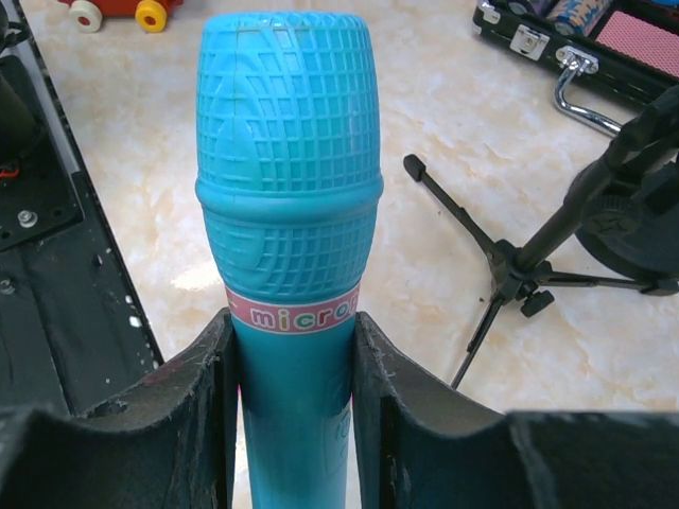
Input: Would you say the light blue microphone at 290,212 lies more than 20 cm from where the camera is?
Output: No
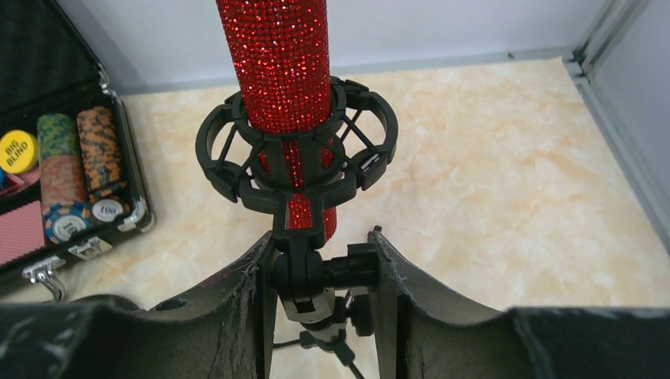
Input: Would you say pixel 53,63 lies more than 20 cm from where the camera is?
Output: Yes
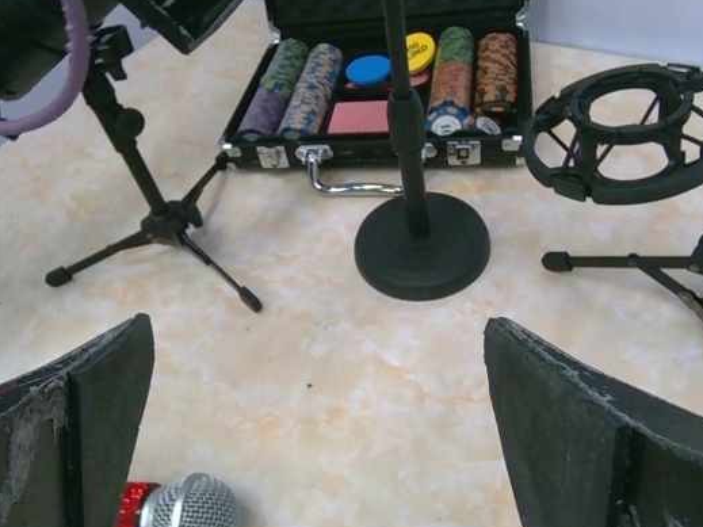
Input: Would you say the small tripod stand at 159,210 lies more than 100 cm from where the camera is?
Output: No
